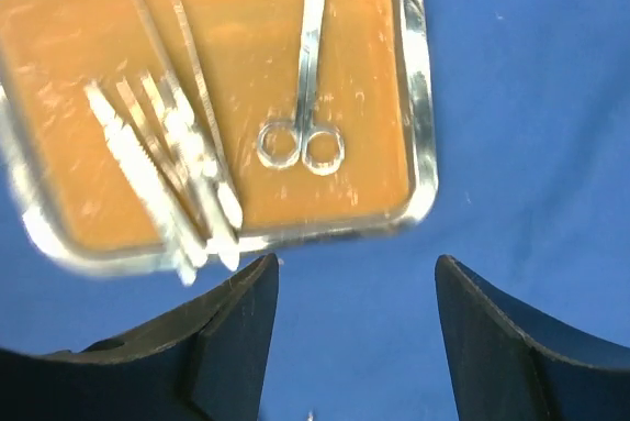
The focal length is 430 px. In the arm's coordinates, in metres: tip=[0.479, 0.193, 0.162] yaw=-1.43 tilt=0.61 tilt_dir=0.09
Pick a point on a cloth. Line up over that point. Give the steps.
Cloth: at (566, 51)
Spot straight below the gripper: (352, 184)
Error right in the picture ≈ 0.130 m
Error up in the picture ≈ 0.081 m
Picture right, in the arm's axes = (cos(yaw), sin(yaw)) = (cos(-1.43), sin(-1.43)) = (0.140, -0.990)
Picture up, in the arm's axes = (-sin(yaw), cos(yaw)) = (0.990, 0.140)
Move = error right × picture right + error up × picture up = 0.130 × (0.140, -0.990) + 0.081 × (0.990, 0.140) = (0.098, -0.117) m
Goal = tip + move = (0.479, 0.193) + (0.098, -0.117) = (0.577, 0.076) m
Length of the move = √(0.098² + (-0.117)²) = 0.153 m
Already lined up (within 0.02 m)? 0.153 ≥ 0.02, so no
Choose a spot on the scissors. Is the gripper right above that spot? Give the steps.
Scissors: at (303, 129)
Spot straight below the gripper: (352, 184)
Error right in the picture ≈ -0.030 m
Error up in the picture ≈ 0.036 m
Picture right, in the arm's axes = (cos(yaw), sin(yaw)) = (cos(-1.43), sin(-1.43)) = (0.140, -0.990)
Picture up, in the arm's axes = (-sin(yaw), cos(yaw)) = (0.990, 0.140)
Move = error right × picture right + error up × picture up = -0.030 × (0.140, -0.990) + 0.036 × (0.990, 0.140) = (0.031, 0.035) m
Goal = tip + move = (0.479, 0.193) + (0.031, 0.035) = (0.510, 0.228) m
Length of the move = √(0.031² + 0.035²) = 0.047 m
Lined up (within 0.02 m)? 0.047 ≥ 0.02, so no
